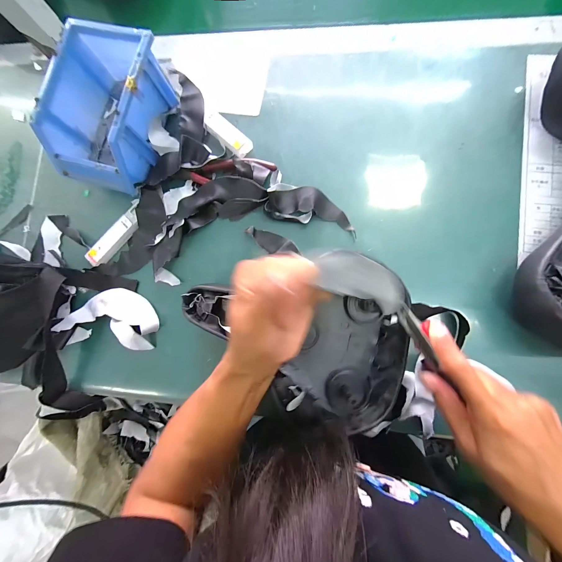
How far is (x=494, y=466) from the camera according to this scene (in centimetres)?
16.8

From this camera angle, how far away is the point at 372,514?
5.97 inches

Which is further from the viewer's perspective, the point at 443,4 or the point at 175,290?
the point at 443,4

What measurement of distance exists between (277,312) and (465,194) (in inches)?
12.15

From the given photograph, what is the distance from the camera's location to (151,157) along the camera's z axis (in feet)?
1.075

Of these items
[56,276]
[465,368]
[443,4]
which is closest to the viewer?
[465,368]

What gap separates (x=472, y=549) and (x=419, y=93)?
450 millimetres

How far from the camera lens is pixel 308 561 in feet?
0.400

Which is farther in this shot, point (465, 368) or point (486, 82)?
point (486, 82)

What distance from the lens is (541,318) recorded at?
0.244 meters

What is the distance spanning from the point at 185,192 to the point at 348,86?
0.271m

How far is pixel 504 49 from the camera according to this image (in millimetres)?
311

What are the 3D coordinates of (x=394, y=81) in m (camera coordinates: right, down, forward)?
(0.154, -0.271, 0.323)

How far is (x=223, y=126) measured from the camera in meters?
0.328

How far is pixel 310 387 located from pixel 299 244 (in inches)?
6.70

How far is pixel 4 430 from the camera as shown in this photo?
2.745 feet

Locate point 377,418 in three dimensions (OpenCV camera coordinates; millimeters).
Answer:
(96, 138, 238)

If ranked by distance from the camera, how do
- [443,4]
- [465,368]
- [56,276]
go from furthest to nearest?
[443,4], [56,276], [465,368]

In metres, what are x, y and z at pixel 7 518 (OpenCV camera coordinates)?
(-0.683, 0.593, 0.594)

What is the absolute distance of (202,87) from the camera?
0.344 m

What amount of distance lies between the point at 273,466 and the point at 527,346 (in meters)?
0.308

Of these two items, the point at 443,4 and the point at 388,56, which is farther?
the point at 443,4

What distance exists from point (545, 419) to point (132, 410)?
79.2cm
